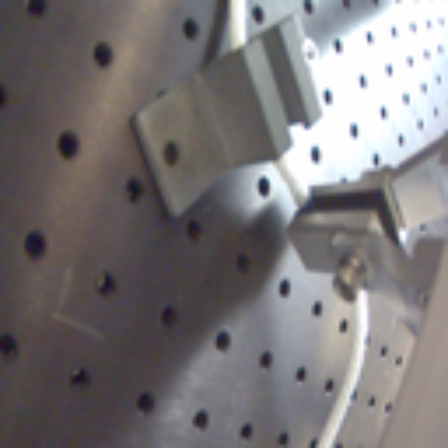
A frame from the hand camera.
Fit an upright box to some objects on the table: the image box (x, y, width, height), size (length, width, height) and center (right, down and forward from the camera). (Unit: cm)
gray metal bracket: [133, 14, 189, 203], [5.6, 2.9, 2.8], [0.3, -2.7, 12.0] cm

